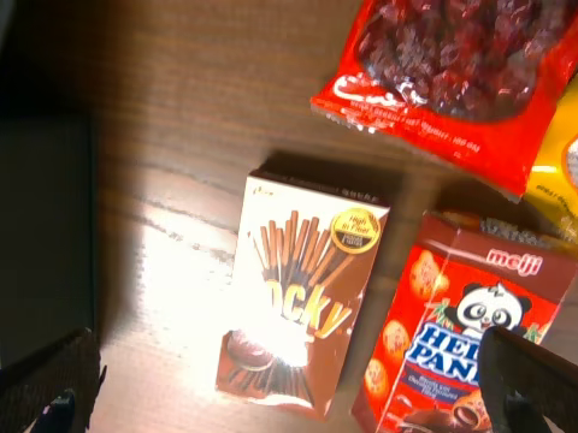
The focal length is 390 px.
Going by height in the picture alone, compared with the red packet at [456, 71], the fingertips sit lower.
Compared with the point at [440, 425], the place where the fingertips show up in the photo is higher.
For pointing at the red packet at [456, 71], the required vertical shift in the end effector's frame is up.
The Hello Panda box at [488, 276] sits 13.4 centimetres from the gripper's fingertips.
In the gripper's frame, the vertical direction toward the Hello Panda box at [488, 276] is down.
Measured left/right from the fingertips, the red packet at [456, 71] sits 7.6 centimetres to the right.
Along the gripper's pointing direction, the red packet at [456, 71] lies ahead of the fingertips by 11.1 centimetres.
